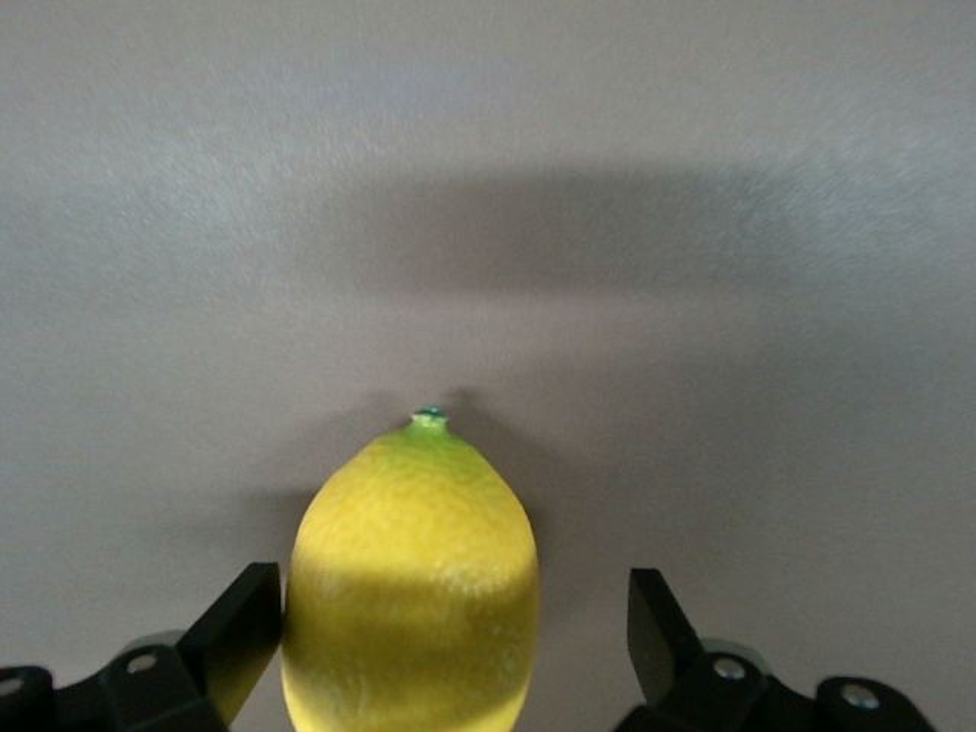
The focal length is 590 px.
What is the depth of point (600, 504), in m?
0.17
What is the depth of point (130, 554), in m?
0.17
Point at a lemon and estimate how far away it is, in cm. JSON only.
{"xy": [412, 598], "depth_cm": 12.3}
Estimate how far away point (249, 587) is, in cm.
13.4
